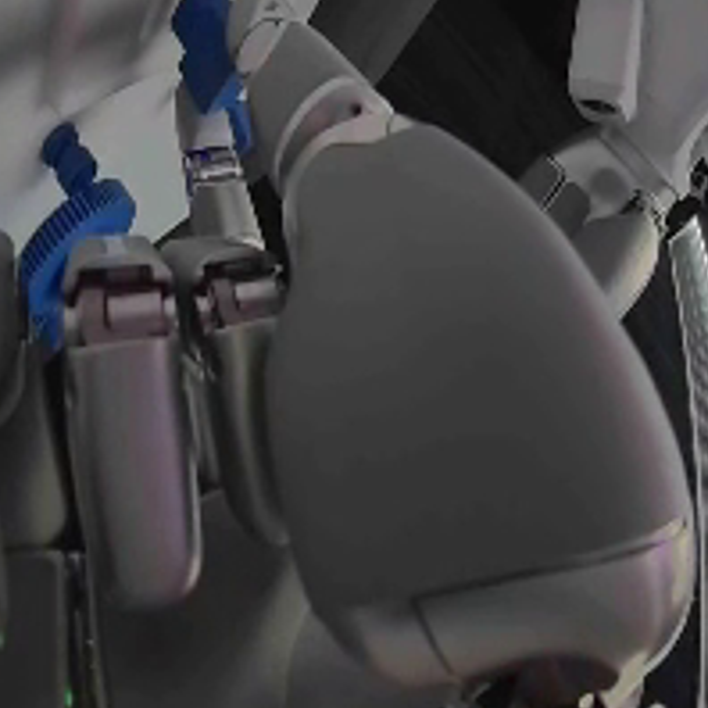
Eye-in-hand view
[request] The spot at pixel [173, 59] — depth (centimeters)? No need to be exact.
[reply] 14 cm
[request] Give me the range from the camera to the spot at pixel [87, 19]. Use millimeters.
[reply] 93 mm
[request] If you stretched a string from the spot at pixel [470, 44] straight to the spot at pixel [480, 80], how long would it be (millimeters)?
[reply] 223 mm
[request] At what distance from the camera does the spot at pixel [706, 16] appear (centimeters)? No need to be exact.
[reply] 16 cm
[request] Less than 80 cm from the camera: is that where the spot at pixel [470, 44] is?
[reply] no
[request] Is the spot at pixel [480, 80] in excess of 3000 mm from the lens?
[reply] no
